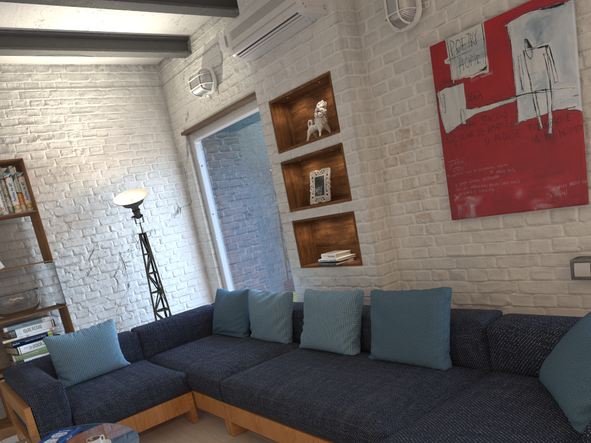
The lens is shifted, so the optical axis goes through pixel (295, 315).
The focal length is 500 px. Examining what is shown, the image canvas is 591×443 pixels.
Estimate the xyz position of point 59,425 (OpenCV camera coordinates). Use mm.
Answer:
(-1439, 675, 3063)

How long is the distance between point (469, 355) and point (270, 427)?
1.16 meters

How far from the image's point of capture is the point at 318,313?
129 inches

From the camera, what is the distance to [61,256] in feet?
15.4

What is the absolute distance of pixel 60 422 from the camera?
3068 mm

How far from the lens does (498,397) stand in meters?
2.14

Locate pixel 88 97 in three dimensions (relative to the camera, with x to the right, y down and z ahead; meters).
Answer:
(-1.97, -2.06, 4.77)

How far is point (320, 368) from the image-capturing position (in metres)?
2.95

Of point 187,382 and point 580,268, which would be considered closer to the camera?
point 580,268

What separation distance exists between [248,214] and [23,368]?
92.7 inches

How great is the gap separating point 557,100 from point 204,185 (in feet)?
11.8

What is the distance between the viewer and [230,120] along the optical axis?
4500mm

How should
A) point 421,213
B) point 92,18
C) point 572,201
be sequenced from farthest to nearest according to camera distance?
point 92,18
point 421,213
point 572,201

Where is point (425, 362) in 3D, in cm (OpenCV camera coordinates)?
(67, 24, 260)

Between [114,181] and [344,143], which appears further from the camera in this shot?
[114,181]

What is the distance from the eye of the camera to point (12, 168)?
413 centimetres

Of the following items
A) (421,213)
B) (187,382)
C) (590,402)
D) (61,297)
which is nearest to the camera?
(590,402)

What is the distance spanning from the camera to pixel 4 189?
13.5 ft

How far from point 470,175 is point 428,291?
2.35 ft

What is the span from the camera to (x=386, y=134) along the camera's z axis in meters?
3.18

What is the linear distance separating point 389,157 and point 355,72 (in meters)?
0.55

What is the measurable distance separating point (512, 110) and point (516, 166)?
0.90 ft

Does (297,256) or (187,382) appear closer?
(187,382)
